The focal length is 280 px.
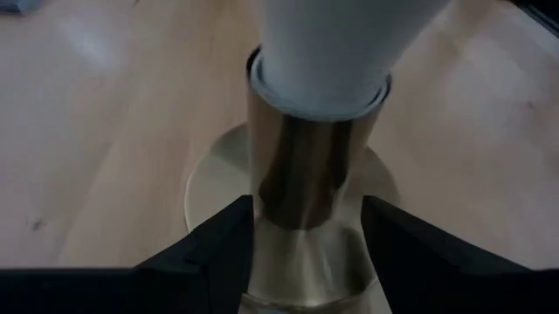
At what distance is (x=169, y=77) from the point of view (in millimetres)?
198

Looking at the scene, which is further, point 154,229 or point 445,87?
point 445,87

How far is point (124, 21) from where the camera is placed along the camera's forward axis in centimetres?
24.6

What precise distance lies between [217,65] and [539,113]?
23.3 centimetres

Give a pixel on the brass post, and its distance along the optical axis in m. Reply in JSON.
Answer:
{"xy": [302, 201], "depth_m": 0.099}

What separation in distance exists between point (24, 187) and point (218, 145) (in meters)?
0.093

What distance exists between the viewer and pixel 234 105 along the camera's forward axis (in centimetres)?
18.3

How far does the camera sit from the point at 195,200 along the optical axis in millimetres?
131

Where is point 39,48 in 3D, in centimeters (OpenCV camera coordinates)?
(-18.2, -8.4, 21.0)

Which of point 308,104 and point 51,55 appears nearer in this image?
point 308,104

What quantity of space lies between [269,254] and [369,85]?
0.248ft

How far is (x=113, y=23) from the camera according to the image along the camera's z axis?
243 mm

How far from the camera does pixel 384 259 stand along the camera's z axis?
3.43 inches

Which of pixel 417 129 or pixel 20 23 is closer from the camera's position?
pixel 417 129

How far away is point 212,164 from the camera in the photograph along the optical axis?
0.146 metres

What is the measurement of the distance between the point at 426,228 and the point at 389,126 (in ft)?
0.368

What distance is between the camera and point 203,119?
0.566ft

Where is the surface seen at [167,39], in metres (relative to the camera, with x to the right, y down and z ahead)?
(-0.094, -0.099, 0.231)
